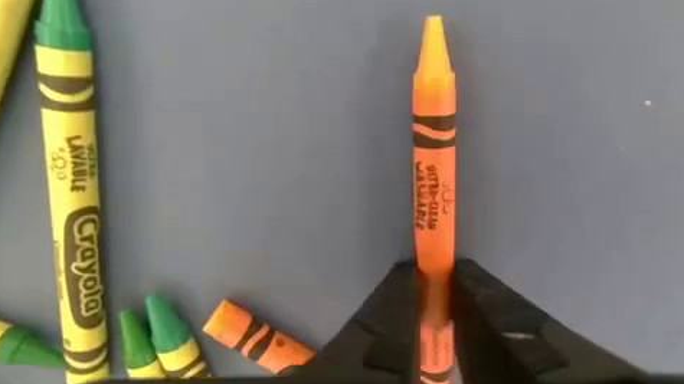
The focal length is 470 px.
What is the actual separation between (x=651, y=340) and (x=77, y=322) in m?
0.134

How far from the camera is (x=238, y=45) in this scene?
91 millimetres

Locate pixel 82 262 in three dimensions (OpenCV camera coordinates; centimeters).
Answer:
(-5.3, 1.5, 10.0)

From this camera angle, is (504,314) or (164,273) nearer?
(504,314)

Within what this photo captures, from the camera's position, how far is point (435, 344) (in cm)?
10.1

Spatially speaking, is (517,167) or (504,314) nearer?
(504,314)

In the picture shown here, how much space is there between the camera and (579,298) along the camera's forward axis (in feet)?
0.345

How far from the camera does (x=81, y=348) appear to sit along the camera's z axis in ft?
0.346

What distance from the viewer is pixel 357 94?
0.093m

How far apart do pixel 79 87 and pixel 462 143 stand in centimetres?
7.4

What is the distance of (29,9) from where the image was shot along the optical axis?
89 mm

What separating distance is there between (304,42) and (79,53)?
0.040 metres

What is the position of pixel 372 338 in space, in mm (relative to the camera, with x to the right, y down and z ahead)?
(5, 21, 67)

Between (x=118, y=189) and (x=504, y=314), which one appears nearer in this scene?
(x=504, y=314)

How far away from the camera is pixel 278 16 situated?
8.9 centimetres

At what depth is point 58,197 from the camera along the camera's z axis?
9.7cm

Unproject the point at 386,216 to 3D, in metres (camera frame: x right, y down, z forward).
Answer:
(0.010, 0.005, 0.100)

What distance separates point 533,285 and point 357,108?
5.8 centimetres

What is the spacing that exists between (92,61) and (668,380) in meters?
0.101

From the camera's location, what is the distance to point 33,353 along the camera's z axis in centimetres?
11.1

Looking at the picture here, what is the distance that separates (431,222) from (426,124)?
0.020 m
